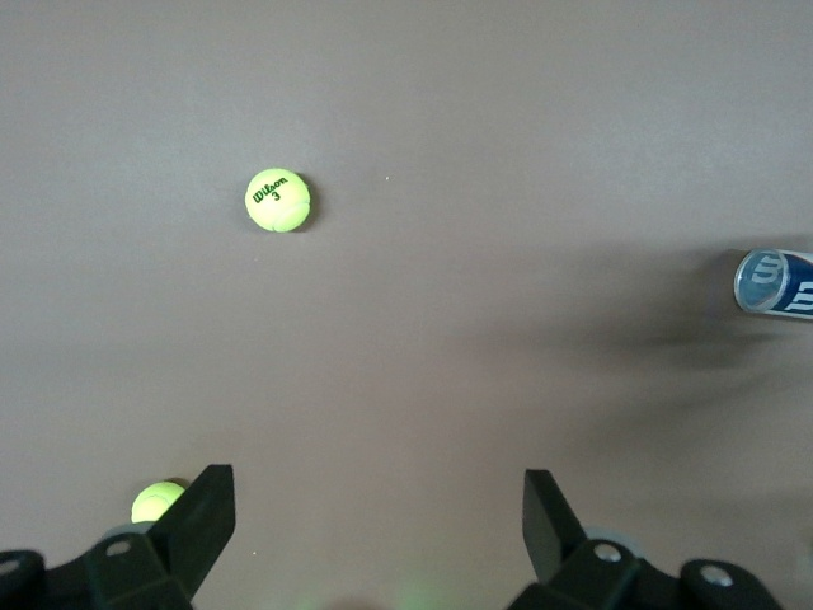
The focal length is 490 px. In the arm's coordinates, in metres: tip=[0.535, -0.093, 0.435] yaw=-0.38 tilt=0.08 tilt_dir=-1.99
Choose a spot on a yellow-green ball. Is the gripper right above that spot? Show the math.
Yellow-green ball: pixel (277, 197)
Spot straight below the gripper: (403, 300)
Error right in the picture ~ -0.129 m
Error up in the picture ~ 0.123 m
Picture right, in the arm's axes = (cos(yaw), sin(yaw)) = (cos(-0.38), sin(-0.38)) = (0.929, -0.371)
Picture up, in the arm's axes = (-sin(yaw), cos(yaw)) = (0.371, 0.929)
Move = error right * picture right + error up * picture up = -0.129 * (0.929, -0.371) + 0.123 * (0.371, 0.929) = (-0.074, 0.162) m
New position = tip + move = (0.535, -0.093) + (-0.074, 0.162) = (0.461, 0.069) m
Length of the move = sqrt((-0.074)**2 + 0.162**2) = 0.178 m
Lined up (within 0.02 m)? 0.178 >= 0.02, so no
